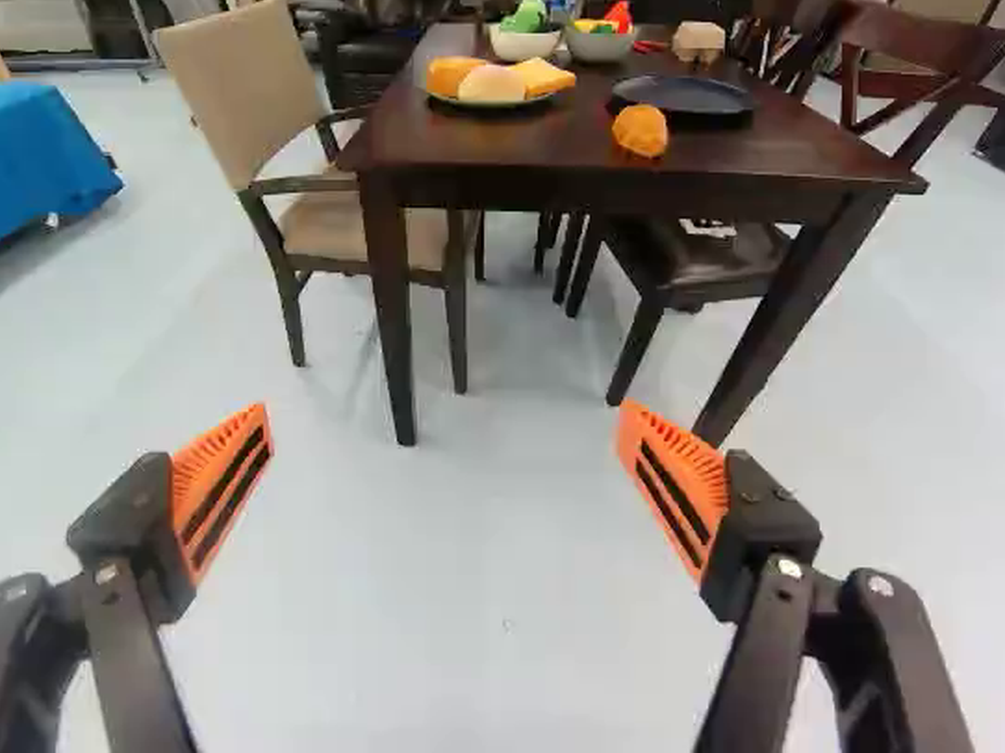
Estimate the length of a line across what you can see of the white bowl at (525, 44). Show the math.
Physical size ≈ 14.3 cm
Edges: (492, 41), (557, 47)
Size in the image = √((557 - 492)² + (47 - 41)²) = 65 px
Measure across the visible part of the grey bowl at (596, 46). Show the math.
Physical size ≈ 14.1 cm
Edges: (566, 42), (628, 51)
Size in the image = √((628 - 566)² + (51 - 42)²) = 63 px
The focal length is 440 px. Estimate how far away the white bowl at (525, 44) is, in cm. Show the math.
Distance = focal length × physical size / size in the image = 440 × 14.3 / 65 = 96.8 cm
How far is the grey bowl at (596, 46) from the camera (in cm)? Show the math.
Distance = focal length × physical size / size in the image = 440 × 14.1 / 63 = 98.5 cm
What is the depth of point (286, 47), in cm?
101.8
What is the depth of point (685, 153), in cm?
62.5
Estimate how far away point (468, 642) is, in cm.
79.8
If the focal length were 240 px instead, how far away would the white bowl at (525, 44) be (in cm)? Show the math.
Distance = focal length × physical size / size in the image = 240 × 14.3 / 65 = 52.8 cm
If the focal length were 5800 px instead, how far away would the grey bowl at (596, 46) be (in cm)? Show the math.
Distance = focal length × physical size / size in the image = 5800 × 14.1 / 63 = 1298.1 cm
